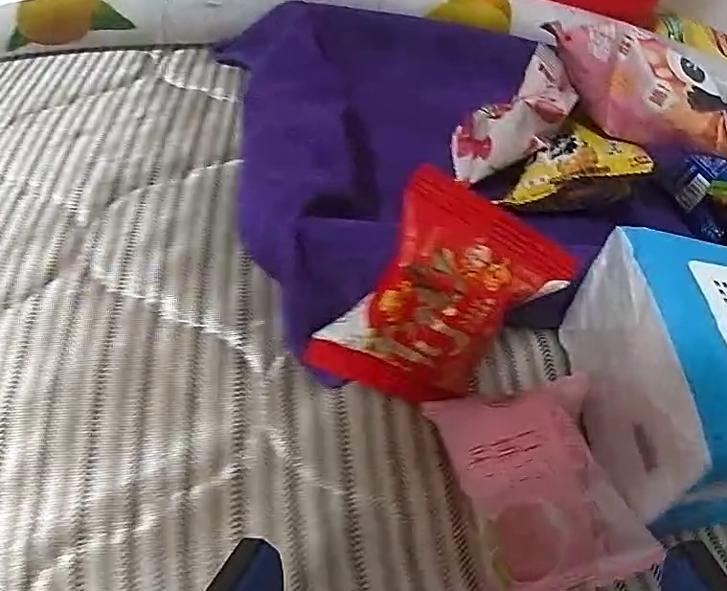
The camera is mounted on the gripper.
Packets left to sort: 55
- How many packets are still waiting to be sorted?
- 55 packets
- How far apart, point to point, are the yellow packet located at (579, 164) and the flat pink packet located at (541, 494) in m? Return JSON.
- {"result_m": 0.146}
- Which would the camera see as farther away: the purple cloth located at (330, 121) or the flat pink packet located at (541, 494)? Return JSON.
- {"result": "purple cloth"}
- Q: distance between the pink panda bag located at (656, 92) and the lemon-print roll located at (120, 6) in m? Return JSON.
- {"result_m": 0.285}
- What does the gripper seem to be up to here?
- It seems to be picking up or sorting small packets.
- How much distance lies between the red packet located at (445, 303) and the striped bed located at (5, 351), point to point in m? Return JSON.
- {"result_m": 0.150}
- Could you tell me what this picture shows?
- Several colourful snack packets, a purple cloth and a blue and white package lie on a striped quilted surface, with dark gripper tips at the bottom edge.
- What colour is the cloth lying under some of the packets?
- Purple
